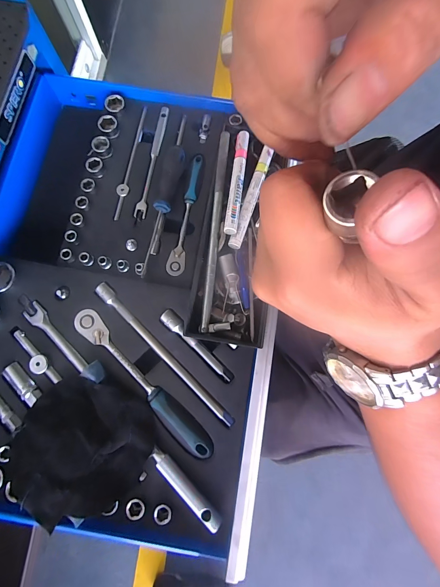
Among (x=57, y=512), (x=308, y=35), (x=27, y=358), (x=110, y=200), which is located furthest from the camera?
(x=110, y=200)

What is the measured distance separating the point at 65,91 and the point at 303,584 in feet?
5.511

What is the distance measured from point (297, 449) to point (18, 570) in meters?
0.907

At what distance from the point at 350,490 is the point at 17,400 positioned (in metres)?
1.403

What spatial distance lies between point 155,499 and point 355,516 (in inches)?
50.87

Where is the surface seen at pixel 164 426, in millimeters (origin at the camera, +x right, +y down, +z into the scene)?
(-67, 162, 341)

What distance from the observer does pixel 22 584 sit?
71.3 cm

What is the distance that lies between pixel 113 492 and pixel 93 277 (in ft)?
0.861

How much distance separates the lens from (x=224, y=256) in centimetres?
34.2

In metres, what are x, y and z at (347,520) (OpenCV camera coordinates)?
(0.543, 0.963, 1.189)

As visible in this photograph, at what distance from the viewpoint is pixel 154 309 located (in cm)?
37.5

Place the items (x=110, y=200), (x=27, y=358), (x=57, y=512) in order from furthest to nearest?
(x=110, y=200) > (x=27, y=358) > (x=57, y=512)

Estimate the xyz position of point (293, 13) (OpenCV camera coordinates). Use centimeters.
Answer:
(1.8, -6.8, 6.8)

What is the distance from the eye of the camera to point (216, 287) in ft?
1.146

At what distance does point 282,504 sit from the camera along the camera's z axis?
1.192 m

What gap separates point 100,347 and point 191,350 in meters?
0.118

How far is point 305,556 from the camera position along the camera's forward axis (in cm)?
111.6

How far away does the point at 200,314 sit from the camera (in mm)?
340

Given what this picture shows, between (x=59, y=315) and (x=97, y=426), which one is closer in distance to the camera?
(x=97, y=426)

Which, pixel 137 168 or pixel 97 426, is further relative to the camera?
pixel 137 168

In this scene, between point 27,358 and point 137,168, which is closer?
point 27,358

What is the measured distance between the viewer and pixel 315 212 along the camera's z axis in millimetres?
102

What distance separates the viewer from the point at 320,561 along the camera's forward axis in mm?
1122
